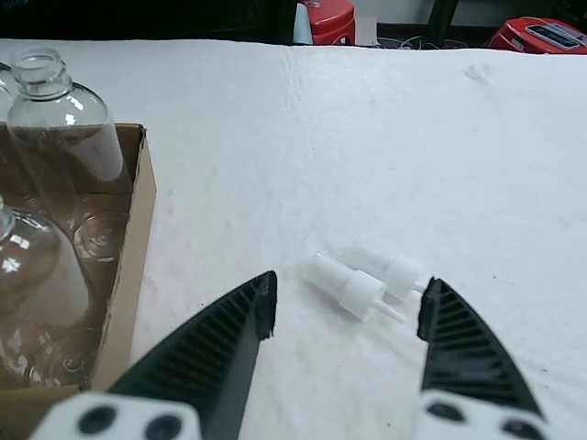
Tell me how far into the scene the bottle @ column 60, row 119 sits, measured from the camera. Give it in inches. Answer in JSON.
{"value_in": 7.1}
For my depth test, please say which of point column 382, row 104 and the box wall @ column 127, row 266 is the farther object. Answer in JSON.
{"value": "point column 382, row 104"}
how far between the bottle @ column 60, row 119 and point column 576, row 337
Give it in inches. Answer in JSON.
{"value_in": 11.0}
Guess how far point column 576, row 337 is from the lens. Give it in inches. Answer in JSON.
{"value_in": 8.8}
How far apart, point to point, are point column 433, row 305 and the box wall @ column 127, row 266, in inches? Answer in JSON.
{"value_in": 5.4}
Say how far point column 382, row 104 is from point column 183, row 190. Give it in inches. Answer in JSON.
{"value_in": 7.4}
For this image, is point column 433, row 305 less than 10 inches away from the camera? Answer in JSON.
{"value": true}
